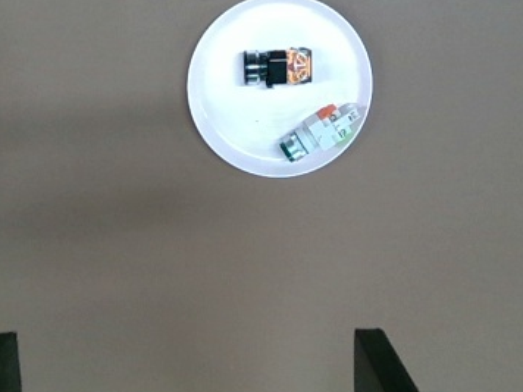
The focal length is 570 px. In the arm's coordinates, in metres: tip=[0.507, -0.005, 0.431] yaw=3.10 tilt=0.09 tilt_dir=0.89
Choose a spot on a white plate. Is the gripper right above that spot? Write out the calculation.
White plate: pixel (241, 118)
Going straight down, the gripper lands at: (232, 111)
Error right in the picture ≈ 0.009 m
Error up in the picture ≈ -0.007 m
Picture right, in the arm's axes = (cos(yaw), sin(yaw)) = (cos(3.10), sin(3.10)) = (-0.999, 0.042)
Picture up, in the arm's axes = (-sin(yaw), cos(yaw)) = (-0.042, -0.999)
Move = error right × picture right + error up × picture up = 0.009 × (-0.999, 0.042) + (-0.007) × (-0.042, -0.999) = (-0.009, 0.007) m
Target = tip + move = (0.507, -0.005) + (-0.009, 0.007) = (0.498, 0.002) m
Distance to move = √((-0.009)² + 0.007²) = 0.011 m
Lined up (within 0.02 m)? 0.011 < 0.02, so yes
